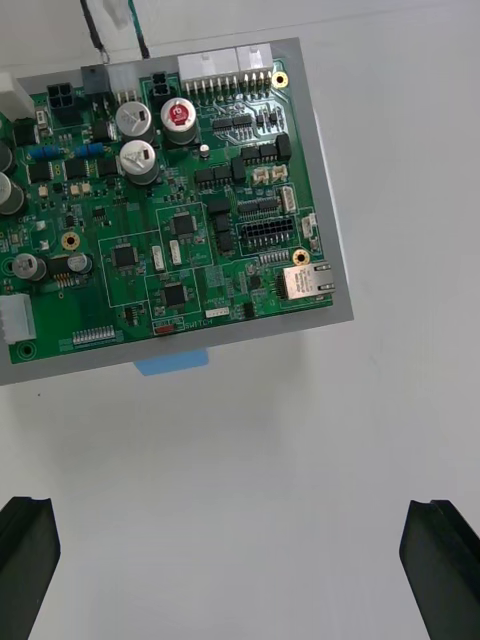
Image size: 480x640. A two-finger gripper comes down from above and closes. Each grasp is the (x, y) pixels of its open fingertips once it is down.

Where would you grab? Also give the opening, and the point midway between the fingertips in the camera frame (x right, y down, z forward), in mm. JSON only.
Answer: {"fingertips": [[261, 203], [272, 259]], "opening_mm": 30, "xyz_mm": [17, -46, 202]}

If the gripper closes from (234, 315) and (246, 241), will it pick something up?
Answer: No

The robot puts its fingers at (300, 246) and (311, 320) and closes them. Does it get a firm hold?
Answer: Yes

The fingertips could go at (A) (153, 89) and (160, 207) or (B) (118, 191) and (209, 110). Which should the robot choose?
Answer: B

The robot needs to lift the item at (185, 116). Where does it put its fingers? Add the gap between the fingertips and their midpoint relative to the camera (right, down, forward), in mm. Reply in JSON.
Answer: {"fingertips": [[101, 165], [221, 129]], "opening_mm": 65, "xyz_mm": [-37, -90, 202]}

